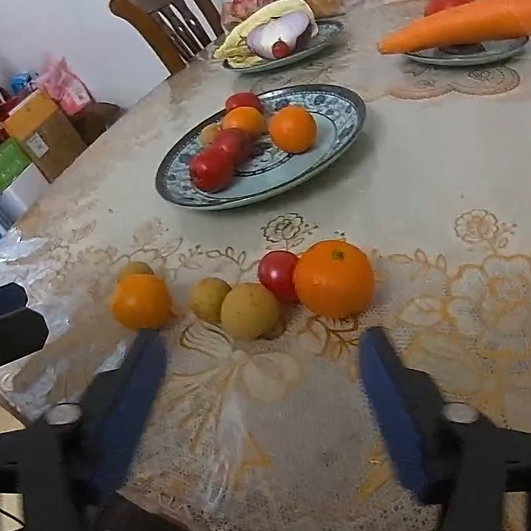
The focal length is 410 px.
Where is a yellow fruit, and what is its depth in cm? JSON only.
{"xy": [250, 312], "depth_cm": 18.0}
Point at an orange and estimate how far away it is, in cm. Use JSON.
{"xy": [334, 270], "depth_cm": 16.7}
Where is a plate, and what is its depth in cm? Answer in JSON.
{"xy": [272, 172], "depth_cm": 29.1}
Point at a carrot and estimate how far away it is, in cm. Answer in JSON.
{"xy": [510, 15], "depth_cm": 28.1}
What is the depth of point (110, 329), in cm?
23.4
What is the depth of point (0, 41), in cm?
165.7
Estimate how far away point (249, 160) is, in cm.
31.6
